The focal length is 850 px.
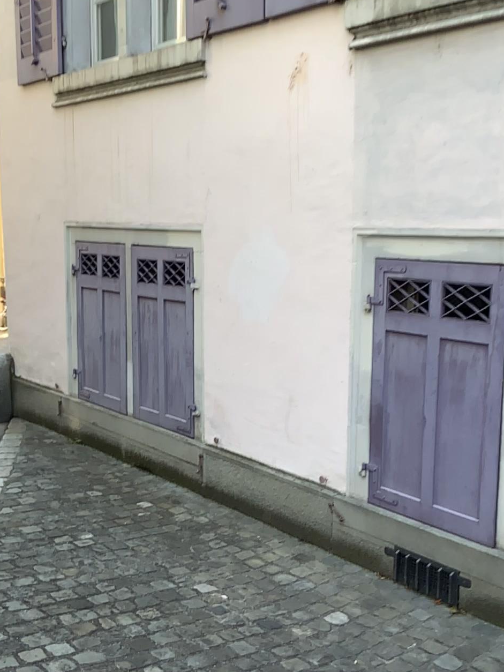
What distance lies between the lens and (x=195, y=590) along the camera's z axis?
3644 mm

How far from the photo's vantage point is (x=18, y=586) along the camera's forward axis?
3.50 metres

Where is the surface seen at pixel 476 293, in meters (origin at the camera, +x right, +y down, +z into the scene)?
(0.91, -0.17, 3.48)

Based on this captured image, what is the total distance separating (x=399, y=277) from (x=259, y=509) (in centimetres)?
156

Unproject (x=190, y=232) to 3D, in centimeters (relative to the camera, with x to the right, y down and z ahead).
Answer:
(-35, -59, 493)

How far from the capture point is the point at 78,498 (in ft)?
15.7

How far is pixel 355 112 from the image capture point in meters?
3.84

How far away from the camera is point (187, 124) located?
16.1 feet

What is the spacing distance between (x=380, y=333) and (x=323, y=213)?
2.12 ft

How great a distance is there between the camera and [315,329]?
13.7 ft

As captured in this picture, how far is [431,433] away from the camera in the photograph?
12.2 feet

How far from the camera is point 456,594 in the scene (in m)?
3.59

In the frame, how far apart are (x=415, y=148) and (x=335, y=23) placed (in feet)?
2.51

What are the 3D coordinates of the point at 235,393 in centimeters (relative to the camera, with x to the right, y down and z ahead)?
(-9, 32, 475)

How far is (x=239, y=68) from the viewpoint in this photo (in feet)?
14.8

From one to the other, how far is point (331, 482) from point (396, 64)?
1964mm
